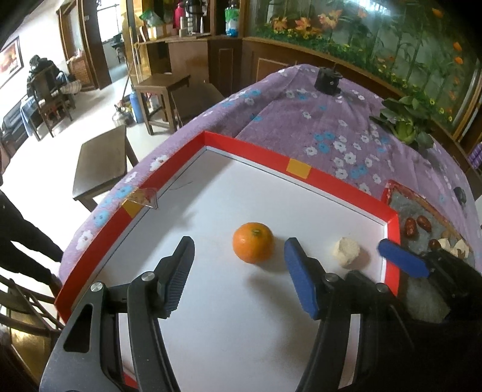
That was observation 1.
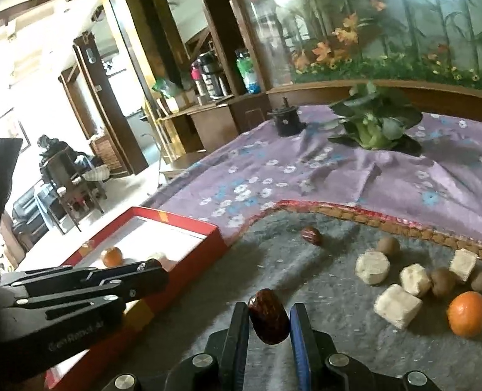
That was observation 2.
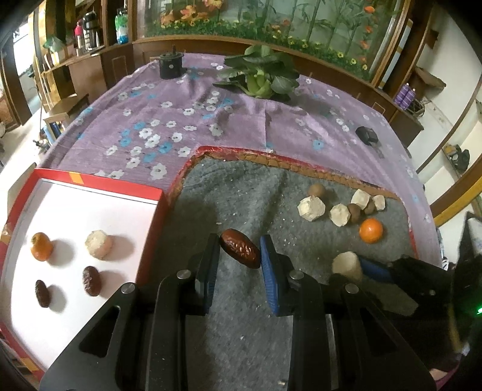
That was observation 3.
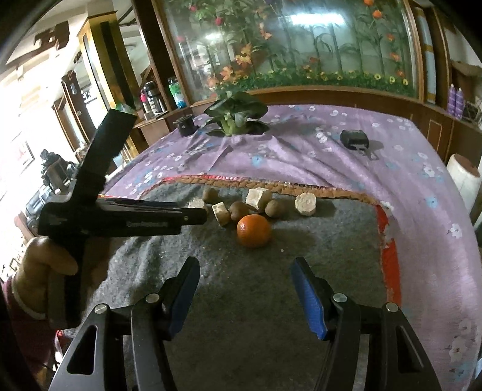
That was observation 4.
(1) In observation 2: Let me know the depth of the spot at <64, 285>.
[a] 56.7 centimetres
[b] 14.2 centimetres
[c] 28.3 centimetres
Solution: [b]
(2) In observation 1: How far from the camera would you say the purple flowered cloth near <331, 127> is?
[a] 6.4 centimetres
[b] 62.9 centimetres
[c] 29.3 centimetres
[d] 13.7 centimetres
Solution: [c]
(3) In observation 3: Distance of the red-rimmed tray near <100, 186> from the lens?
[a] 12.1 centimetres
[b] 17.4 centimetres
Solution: [b]
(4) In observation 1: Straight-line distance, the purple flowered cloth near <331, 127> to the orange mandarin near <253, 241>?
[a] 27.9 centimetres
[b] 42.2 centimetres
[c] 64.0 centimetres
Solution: [a]
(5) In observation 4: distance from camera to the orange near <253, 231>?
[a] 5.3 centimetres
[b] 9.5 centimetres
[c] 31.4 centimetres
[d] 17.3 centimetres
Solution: [d]
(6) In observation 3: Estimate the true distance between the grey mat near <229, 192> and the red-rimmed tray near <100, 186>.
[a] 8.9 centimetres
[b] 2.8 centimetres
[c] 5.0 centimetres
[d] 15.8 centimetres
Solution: [d]
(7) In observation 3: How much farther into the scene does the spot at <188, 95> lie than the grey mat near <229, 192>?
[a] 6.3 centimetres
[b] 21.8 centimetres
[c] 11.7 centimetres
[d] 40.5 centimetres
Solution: [c]
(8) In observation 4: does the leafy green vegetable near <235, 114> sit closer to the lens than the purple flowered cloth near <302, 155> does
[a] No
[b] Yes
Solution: [a]
